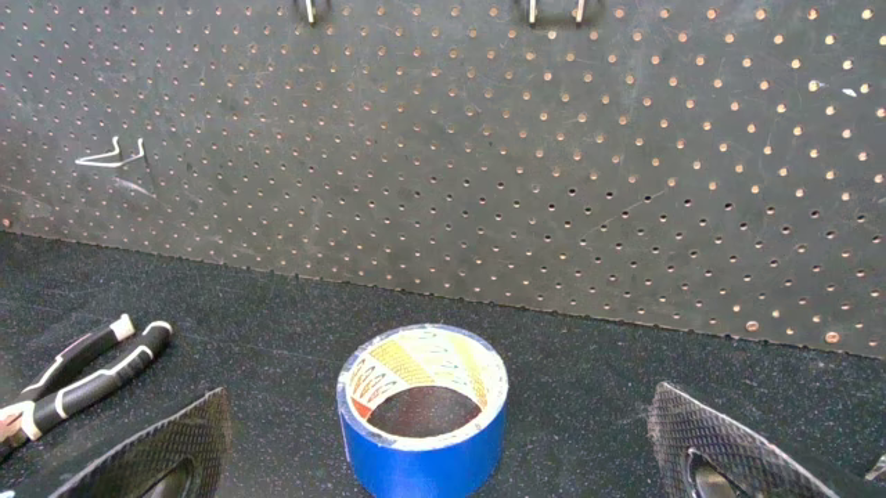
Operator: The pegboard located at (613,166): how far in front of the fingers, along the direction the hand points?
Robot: 23.0 centimeters along the approach axis.
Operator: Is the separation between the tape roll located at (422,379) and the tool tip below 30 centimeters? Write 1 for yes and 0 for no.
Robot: 1
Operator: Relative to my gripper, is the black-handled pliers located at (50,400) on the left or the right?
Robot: Confirmed: left.
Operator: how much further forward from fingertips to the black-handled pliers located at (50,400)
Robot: 12.7 centimeters from the fingertips.
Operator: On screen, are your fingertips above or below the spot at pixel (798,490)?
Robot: In the picture, the fingertips are above the spot at pixel (798,490).
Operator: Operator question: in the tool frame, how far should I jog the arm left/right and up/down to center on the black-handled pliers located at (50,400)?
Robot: The gripper should go 24.7 centimeters left and 14.1 centimeters down.
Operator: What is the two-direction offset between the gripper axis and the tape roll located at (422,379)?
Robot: In gripper coordinates, pointing the fingers straight at the tape roll located at (422,379) calls for a shift of 1.5 centimeters left and 14.0 centimeters down.
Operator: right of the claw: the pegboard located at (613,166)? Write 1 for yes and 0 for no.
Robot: 1
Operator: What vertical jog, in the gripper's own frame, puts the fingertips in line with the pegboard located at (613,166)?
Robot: The TCP, moving up or down in gripper coordinates to center on the pegboard located at (613,166), needs to go 2.1 centimeters down.
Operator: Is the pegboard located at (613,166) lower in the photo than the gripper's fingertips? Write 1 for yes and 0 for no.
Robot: 0.
